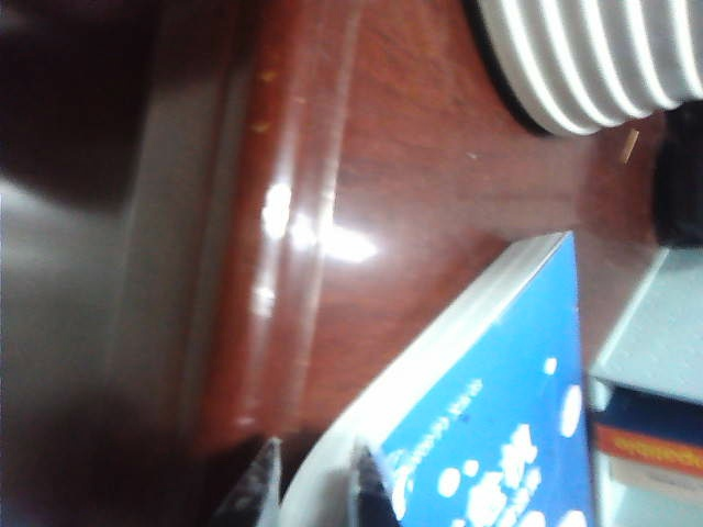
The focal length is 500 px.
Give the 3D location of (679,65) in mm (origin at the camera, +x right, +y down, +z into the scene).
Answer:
(87, -55, 136)

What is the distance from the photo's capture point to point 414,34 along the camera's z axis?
0.423 ft

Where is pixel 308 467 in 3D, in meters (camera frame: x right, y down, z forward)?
(-0.009, 0.035, 0.088)

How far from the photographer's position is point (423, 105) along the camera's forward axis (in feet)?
0.443

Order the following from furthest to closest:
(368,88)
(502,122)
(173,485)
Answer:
(502,122) > (368,88) > (173,485)

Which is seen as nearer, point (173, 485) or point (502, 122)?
point (173, 485)

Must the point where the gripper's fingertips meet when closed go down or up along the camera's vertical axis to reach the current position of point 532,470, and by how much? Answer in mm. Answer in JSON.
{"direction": "down", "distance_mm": 30}

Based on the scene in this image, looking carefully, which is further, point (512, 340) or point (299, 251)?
point (512, 340)

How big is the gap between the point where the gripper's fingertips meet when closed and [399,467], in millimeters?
24

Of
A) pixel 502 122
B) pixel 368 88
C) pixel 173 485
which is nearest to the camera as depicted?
pixel 173 485

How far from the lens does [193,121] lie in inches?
3.63

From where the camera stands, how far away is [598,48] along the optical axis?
137 mm

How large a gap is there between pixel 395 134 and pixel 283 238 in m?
0.050

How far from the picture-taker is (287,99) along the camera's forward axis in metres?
0.092

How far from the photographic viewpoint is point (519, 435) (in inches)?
6.14

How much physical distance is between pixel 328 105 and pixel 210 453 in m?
0.070

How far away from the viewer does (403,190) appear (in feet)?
0.432

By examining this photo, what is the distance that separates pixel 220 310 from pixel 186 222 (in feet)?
0.058

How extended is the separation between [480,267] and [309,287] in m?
0.082

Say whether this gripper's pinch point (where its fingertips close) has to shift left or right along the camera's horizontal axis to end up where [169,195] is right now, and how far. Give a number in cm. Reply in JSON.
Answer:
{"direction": "left", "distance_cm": 2.6}

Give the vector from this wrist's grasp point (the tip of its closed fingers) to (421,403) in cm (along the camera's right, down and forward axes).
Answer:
(2.3, -0.6, 2.1)

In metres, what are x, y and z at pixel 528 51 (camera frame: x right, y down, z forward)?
(0.048, -0.061, 0.143)

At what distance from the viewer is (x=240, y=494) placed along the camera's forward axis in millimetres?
74

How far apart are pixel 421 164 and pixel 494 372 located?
62mm

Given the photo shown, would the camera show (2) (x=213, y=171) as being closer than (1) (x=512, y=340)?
Yes

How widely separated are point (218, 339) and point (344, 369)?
0.131 ft

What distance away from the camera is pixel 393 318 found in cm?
13.3
